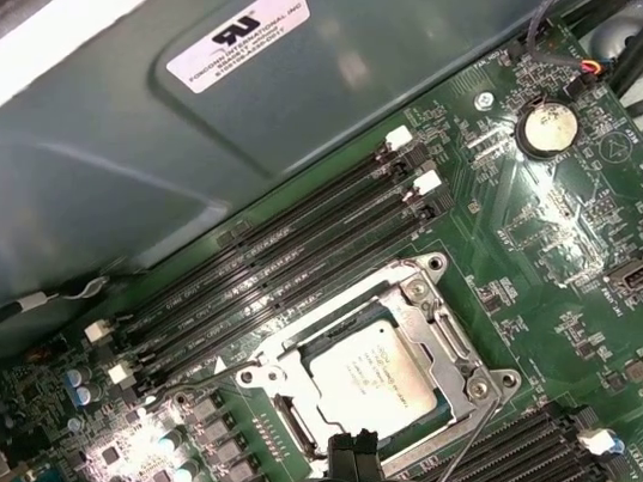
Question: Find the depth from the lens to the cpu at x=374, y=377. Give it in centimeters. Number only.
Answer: 19.0

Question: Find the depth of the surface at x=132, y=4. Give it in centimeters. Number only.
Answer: 5.7

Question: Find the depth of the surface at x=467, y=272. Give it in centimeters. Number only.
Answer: 19.5

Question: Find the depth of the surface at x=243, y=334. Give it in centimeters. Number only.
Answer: 20.5

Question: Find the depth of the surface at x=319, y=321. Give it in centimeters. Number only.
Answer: 20.0

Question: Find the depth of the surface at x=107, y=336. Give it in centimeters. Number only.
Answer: 20.0

